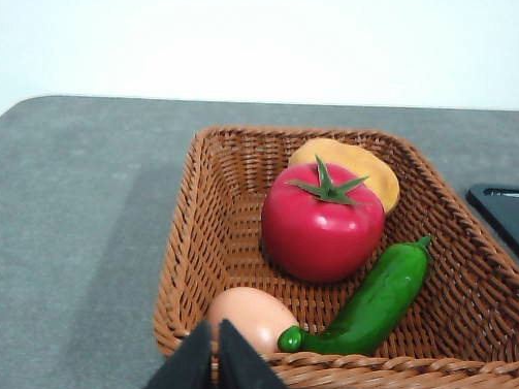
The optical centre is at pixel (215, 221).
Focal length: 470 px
Tell me the x, y and z of the green pepper as seen from the camera, in cm, with x right, y down, z forward. -> (8.7, 5.6, 26.9)
Using the camera's axis convention (x right, y down, z forward), give the vector in cm that goes from the gripper's fingertips to the egg. -> (2.2, 2.0, 12.4)
